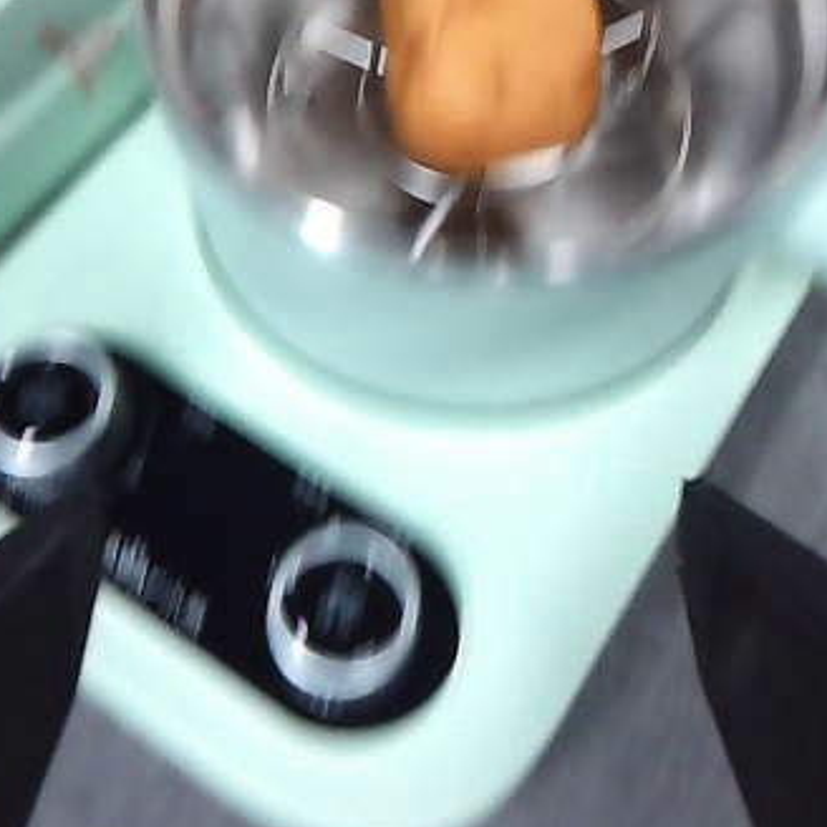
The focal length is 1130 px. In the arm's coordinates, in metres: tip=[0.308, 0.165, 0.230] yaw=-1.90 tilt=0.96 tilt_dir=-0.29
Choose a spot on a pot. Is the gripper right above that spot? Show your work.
Pot: pixel (528, 283)
Spot straight below the gripper: (422, 770)
Error right in the image ≈ 0.022 m
Error up in the image ≈ 0.071 m
Image right, in the arm's axes = (cos(yaw), sin(yaw)) = (cos(-1.90), sin(-1.90)) = (-0.323, -0.946)
Image up, in the arm's axes = (-sin(yaw), cos(yaw)) = (0.946, -0.323)
Move = error right × image right + error up × image up = 0.022 × (-0.323, -0.946) + 0.071 × (0.946, -0.323) = (0.060, -0.044) m
Goal = tip + move = (0.308, 0.165) + (0.060, -0.044) = (0.368, 0.121) m
Length of the move = √(0.060² + (-0.044)²) = 0.074 m
Lined up (within 0.02 m)? 0.074 ≥ 0.02, so no
